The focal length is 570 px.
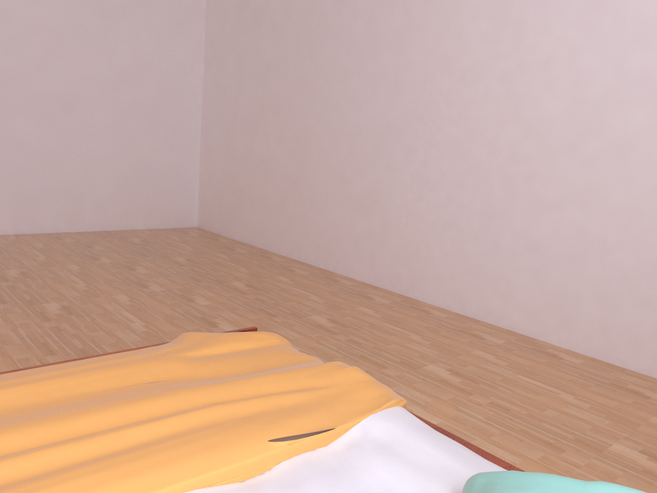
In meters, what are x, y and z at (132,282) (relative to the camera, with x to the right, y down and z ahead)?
(-1.22, 0.22, 3.53)

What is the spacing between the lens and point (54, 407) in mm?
1254

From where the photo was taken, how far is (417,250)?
366 cm

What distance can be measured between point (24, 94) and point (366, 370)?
3767mm

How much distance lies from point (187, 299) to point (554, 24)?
8.08ft

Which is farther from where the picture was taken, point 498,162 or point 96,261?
point 96,261

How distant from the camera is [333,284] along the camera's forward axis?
3.92 m

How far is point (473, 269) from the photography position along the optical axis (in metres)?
3.36

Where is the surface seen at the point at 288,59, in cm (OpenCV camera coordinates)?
(-32, -149, 454)

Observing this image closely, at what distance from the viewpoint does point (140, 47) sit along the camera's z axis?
510cm

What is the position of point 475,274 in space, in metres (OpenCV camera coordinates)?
(0.87, 0.16, 3.34)

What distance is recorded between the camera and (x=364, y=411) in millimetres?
1361

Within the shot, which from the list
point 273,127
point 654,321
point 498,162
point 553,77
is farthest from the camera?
point 273,127

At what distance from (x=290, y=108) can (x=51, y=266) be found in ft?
6.97

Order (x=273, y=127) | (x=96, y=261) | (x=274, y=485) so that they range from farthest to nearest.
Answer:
(x=273, y=127), (x=96, y=261), (x=274, y=485)

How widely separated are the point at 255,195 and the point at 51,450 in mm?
4034

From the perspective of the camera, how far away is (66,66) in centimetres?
472

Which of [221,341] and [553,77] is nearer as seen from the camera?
[221,341]

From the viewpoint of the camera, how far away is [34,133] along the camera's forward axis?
465cm

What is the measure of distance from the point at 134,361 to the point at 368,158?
8.91ft

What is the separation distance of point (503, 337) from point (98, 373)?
2240 mm

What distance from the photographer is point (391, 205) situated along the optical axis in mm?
3807
